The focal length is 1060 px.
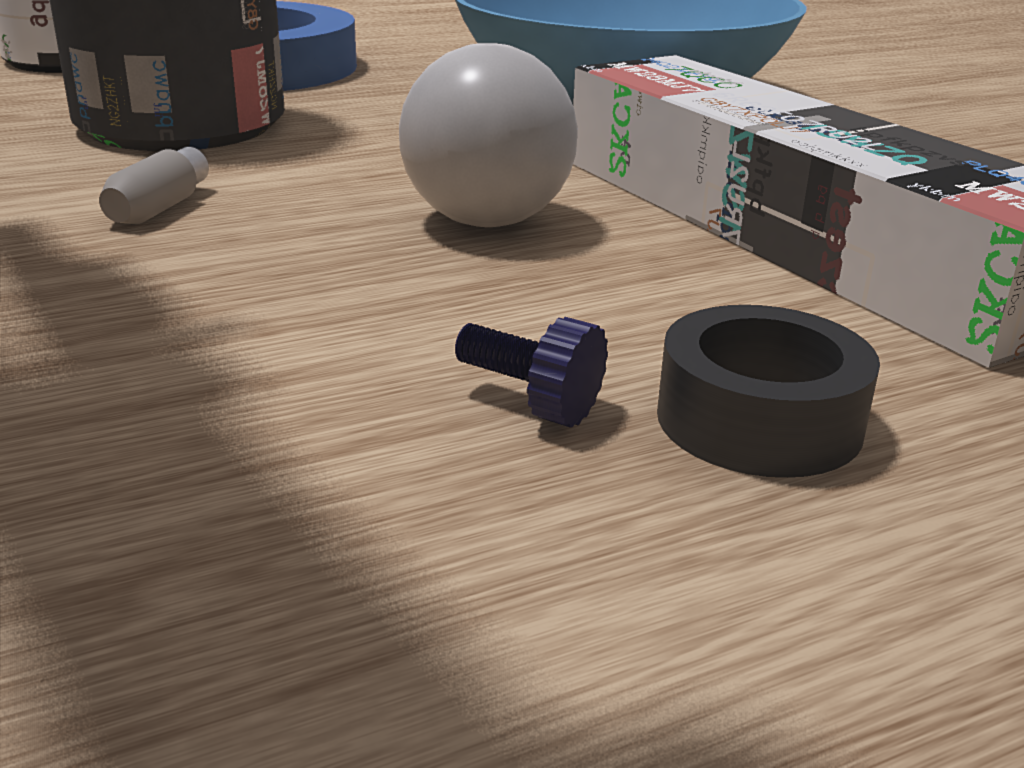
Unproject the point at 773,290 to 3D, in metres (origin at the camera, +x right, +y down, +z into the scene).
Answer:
(0.078, -0.028, 0.316)

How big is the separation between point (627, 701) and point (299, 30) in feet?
1.43

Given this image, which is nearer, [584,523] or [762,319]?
[584,523]

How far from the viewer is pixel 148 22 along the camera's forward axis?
1.291 feet

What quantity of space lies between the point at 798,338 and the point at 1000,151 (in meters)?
0.26

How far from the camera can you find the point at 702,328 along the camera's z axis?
24.8 cm

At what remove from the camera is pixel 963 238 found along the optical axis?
0.27m

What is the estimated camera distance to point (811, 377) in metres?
0.25

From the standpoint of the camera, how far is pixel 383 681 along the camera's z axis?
6.80 inches

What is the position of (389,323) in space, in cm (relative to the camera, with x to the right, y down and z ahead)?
(-3.3, -1.6, 29.0)

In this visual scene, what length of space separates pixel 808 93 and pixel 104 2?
13.08 inches

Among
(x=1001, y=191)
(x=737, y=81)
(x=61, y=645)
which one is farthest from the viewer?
(x=737, y=81)

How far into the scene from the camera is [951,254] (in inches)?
10.86

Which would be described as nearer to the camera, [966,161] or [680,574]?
[680,574]

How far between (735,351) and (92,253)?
0.20 m

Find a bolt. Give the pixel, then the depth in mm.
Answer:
(547, 365), 232 mm

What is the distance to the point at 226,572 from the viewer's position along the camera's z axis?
19.6cm

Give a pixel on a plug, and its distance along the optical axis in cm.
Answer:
(152, 185), 34.6 cm

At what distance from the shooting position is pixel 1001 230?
262 millimetres
